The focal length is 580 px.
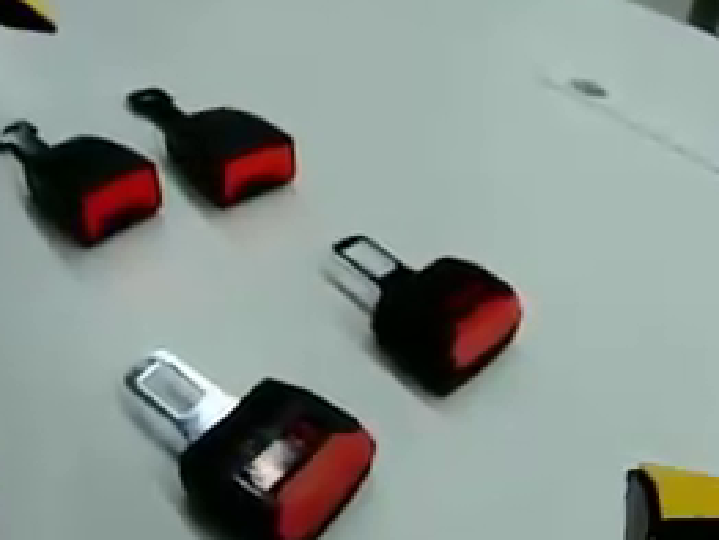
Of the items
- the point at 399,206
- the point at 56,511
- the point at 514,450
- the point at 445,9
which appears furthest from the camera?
the point at 445,9

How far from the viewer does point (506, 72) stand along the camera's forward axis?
0.51m

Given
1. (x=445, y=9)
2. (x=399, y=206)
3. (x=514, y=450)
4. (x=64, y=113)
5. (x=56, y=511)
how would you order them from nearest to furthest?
1. (x=56, y=511)
2. (x=514, y=450)
3. (x=399, y=206)
4. (x=64, y=113)
5. (x=445, y=9)

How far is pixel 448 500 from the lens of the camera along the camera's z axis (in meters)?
0.19

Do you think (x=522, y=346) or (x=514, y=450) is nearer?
(x=514, y=450)

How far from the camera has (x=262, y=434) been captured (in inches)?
6.80

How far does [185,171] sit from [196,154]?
0.068 ft

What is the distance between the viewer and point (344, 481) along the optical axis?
172 millimetres

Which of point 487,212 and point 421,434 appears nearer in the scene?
point 421,434

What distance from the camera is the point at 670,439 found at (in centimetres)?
21.7

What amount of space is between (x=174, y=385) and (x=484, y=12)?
24.91 inches

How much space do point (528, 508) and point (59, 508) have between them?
16.0 cm

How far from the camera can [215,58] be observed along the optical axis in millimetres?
463

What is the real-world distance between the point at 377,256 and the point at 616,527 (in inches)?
6.40

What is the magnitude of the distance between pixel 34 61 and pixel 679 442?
1.776 ft

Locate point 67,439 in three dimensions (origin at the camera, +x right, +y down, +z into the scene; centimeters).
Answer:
(-10.3, 6.5, 18.6)

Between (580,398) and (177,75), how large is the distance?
0.37 metres

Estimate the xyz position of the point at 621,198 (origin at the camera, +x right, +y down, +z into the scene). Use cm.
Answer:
(17.6, -4.2, 36.0)

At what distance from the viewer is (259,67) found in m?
0.46

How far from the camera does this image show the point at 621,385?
23.8 cm

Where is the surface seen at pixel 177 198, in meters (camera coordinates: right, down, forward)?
(-0.099, -0.038, 0.304)

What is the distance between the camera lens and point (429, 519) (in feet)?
0.61

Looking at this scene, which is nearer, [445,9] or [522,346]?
[522,346]
